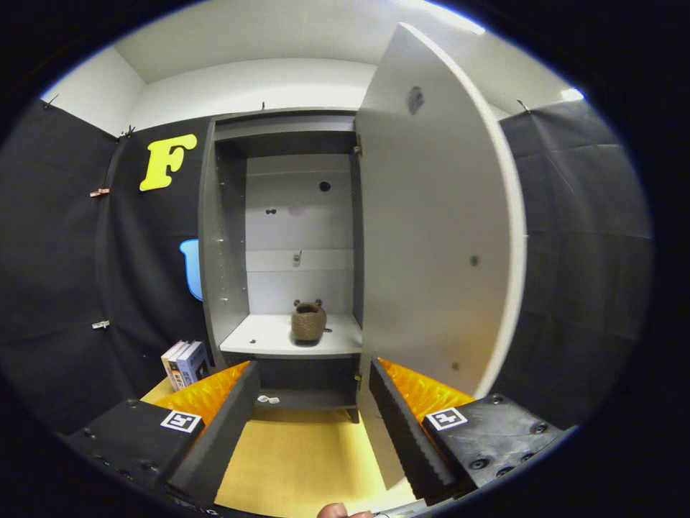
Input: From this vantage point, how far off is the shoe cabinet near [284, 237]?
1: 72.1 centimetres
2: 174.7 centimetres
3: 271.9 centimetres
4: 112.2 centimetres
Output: 1
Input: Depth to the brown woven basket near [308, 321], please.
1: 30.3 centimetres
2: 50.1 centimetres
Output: 2
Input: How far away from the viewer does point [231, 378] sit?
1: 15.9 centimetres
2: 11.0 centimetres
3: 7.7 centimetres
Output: 2
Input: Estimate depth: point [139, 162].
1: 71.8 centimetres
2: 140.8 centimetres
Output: 1
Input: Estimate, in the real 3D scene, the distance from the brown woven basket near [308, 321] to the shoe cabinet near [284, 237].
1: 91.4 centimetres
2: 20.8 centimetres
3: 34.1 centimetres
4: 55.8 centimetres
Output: 3
